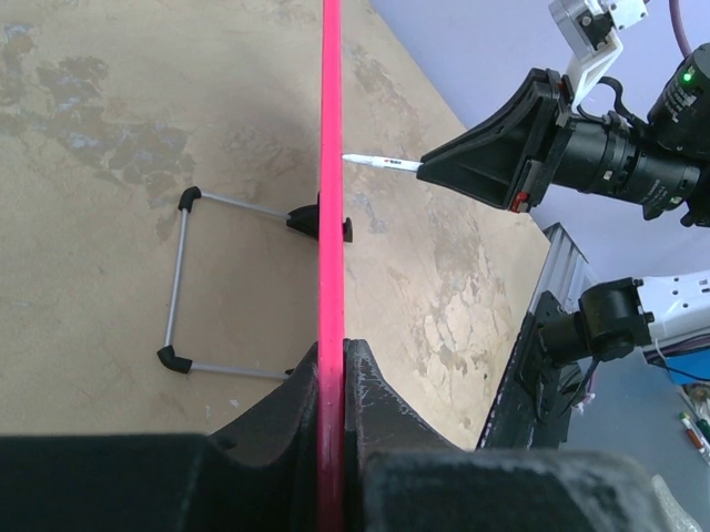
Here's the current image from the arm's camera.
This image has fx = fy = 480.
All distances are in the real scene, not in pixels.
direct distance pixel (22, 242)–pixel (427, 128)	55.8cm
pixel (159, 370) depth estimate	33.9cm
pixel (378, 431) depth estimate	7.9cm
